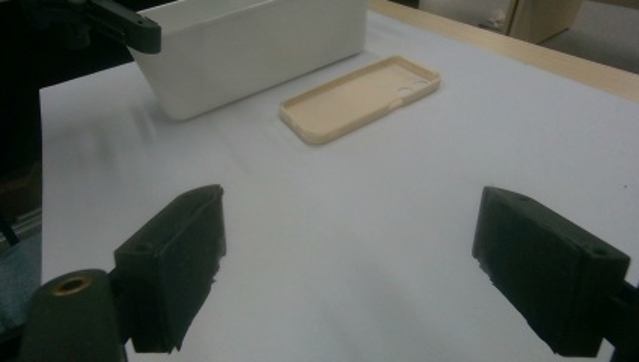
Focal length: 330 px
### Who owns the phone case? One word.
Unknown

### Which one is deeper in the image, point [514, 225] or the case @ [362, 95]? Answer in a sentence.
The case @ [362, 95] is deeper.

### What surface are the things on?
They are on a smooth white surface, like a covered tabletop.

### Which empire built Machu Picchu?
The Inca Empire built Machu Picchu.

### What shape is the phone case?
It is a rectangle with rounded corners.

### Which of these two is further from the camera: point [555, 62], point [476, 113]? Answer in a sentence.
Point [555, 62] is more distant.

### Judging from the image, how far is point [353, 234] from the case @ [362, 95]? Round it. Answer in a sentence.
My estimate is 18cm.

